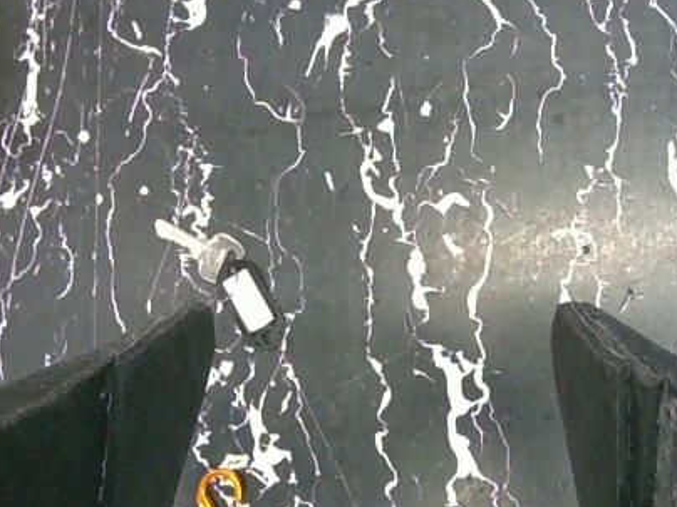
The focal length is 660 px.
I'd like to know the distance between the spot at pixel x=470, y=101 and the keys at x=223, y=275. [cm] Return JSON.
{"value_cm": 15.0}
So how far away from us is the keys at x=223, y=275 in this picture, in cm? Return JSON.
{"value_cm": 34.3}
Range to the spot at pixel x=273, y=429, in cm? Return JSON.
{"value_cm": 33.2}
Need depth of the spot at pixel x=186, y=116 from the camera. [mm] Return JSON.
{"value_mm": 357}
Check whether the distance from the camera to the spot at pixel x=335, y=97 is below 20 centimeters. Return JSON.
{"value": false}
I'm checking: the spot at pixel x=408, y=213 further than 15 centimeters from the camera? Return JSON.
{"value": true}
